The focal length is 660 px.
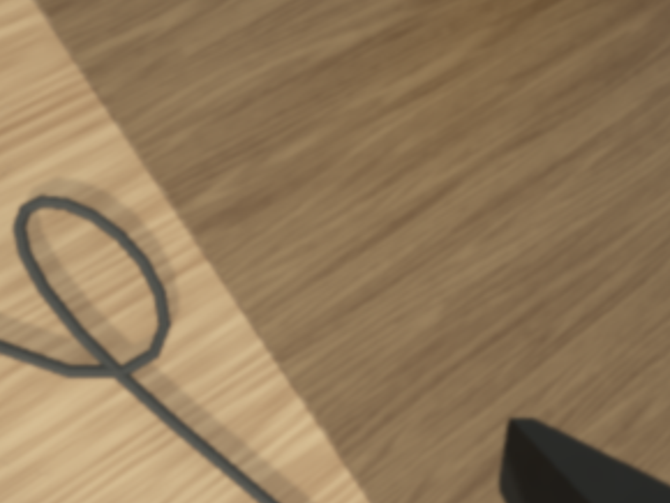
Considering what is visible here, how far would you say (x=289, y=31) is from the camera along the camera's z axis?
1.324m

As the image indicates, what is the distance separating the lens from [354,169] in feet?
4.215

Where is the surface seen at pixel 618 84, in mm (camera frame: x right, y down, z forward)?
(598, -353, 1551)

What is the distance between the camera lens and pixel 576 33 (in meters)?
1.554

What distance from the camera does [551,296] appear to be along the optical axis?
4.416 feet

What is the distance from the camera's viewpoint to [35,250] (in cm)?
19.4

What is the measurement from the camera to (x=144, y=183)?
0.212 m

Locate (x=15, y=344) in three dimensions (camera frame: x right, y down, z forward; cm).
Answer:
(-9.5, 2.7, 18.2)

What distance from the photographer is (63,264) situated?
19.6 cm

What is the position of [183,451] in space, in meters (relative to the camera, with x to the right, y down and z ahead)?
(-0.046, 0.061, 0.192)

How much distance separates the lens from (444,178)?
1343 millimetres

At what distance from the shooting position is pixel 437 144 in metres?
1.361
